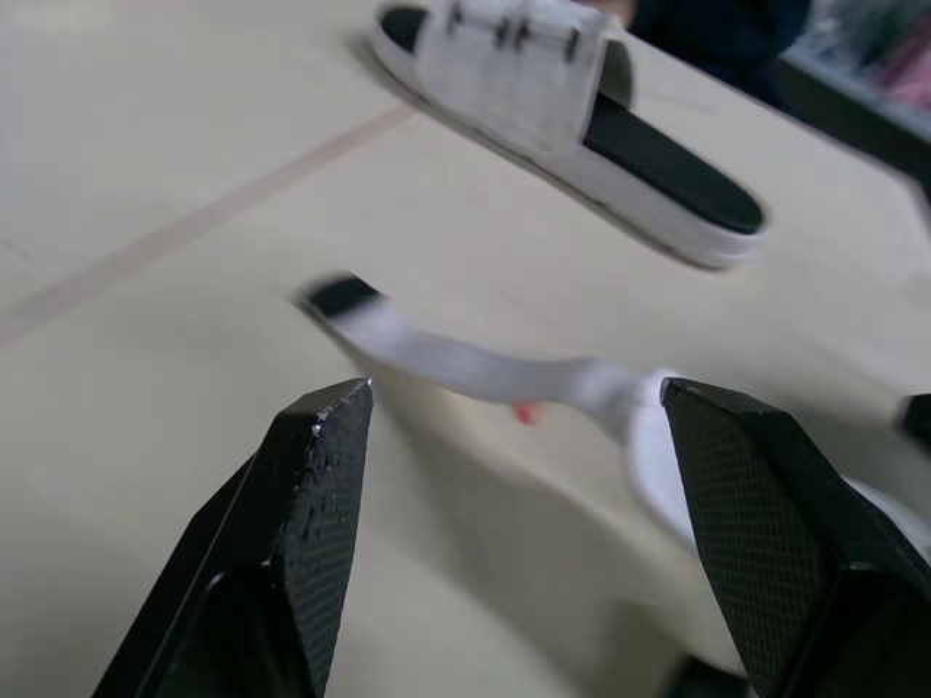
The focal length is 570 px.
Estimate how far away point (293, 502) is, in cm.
6.4
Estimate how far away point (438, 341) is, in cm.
18.9
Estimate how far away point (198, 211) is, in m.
0.195
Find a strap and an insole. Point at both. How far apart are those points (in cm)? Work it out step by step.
Strap: pixel (512, 66), depth: about 28.3 cm
Insole: pixel (618, 137), depth: about 30.6 cm
Offset across the image: about 6.5 cm
Depth offset = 30.6 - 28.3 = 2.3 cm
Straight-line distance = sqrt(offset across the image^2 + depth offset^2) = sqrt(6.5^2 + 2.3^2) = 6.9 cm
